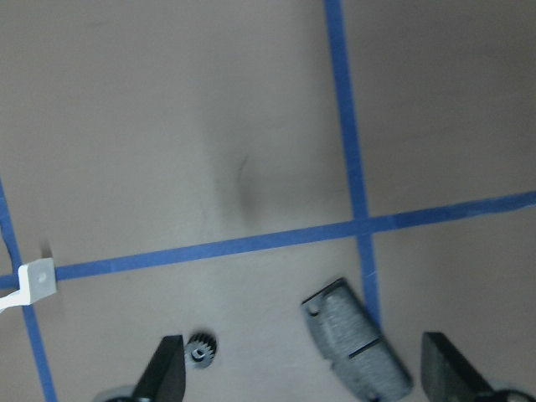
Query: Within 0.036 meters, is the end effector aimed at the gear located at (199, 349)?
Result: no
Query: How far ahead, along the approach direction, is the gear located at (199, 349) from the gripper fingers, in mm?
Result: approx. 103 millimeters
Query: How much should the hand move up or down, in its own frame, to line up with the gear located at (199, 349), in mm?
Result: down: 56 millimeters
